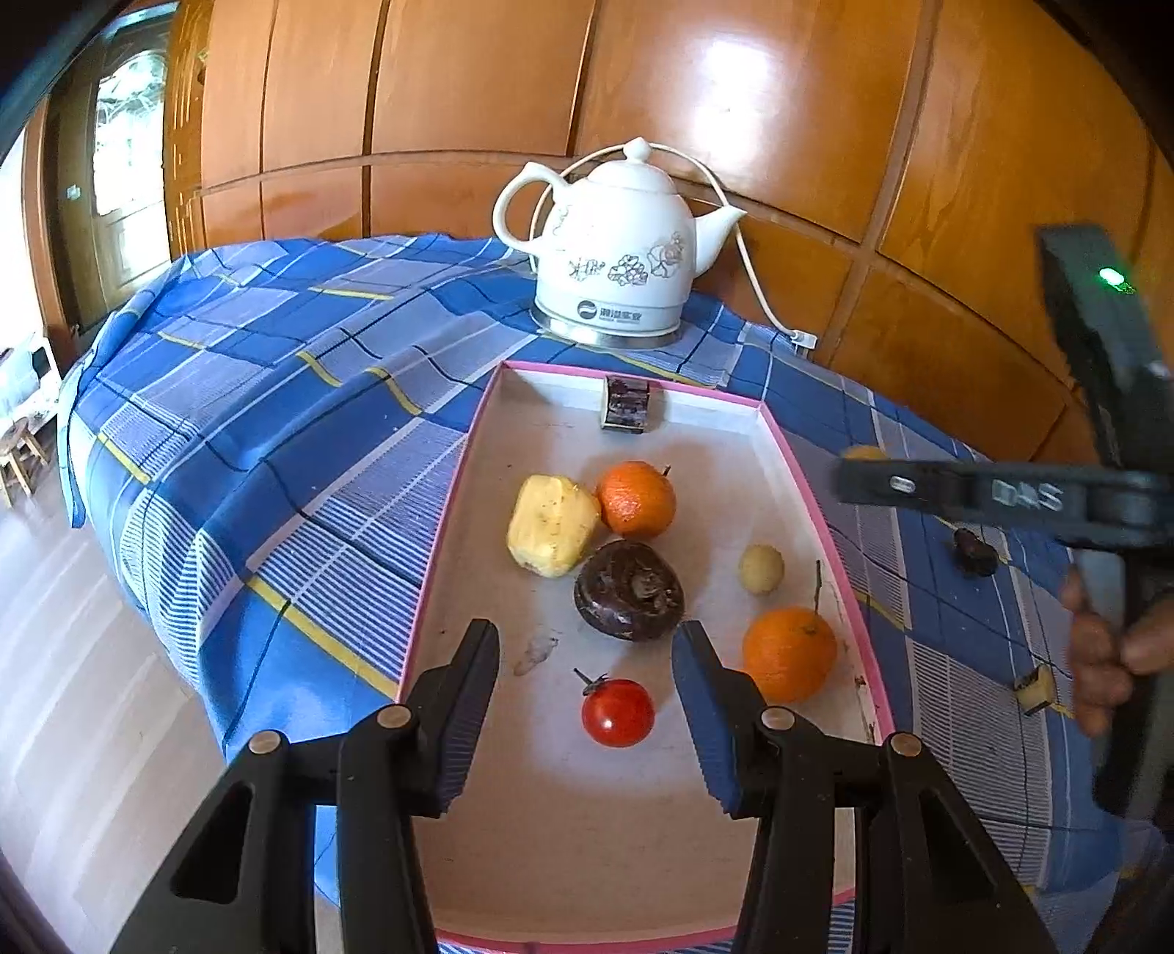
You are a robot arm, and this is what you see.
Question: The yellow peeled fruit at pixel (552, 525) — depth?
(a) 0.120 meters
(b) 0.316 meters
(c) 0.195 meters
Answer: (c) 0.195 meters

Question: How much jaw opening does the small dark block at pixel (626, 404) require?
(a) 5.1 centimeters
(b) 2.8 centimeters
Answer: (b) 2.8 centimeters

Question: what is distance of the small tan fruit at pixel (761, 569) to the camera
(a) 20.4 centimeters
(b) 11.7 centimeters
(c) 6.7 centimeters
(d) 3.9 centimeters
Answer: (a) 20.4 centimeters

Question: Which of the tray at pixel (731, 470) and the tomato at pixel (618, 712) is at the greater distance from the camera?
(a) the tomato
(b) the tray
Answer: (b) the tray

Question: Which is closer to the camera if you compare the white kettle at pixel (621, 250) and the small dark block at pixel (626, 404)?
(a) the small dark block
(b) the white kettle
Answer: (a) the small dark block

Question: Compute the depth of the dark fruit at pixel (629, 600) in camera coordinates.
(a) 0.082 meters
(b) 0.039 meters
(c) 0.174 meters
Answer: (c) 0.174 meters

